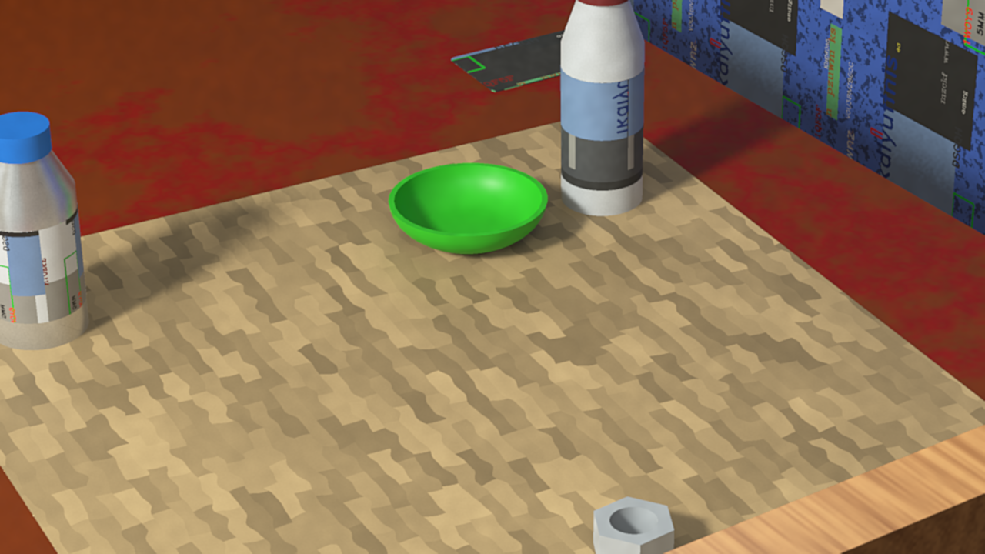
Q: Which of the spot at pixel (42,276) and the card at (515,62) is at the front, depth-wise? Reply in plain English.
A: The spot at pixel (42,276).
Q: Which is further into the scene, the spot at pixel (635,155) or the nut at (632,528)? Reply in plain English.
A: The spot at pixel (635,155), by depth.
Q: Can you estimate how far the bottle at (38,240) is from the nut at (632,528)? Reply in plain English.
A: My estimate is 0.33 m.
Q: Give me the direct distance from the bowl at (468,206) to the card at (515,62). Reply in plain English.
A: approx 0.19 m
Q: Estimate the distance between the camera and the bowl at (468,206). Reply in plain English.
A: It's about 1.44 m away.
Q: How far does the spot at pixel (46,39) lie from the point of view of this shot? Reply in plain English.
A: Depth: 1.65 m.
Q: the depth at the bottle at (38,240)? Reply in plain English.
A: I'd say 1.29 m.
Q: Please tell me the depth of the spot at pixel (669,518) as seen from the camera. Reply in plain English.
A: The camera is 1.16 m from the spot at pixel (669,518).
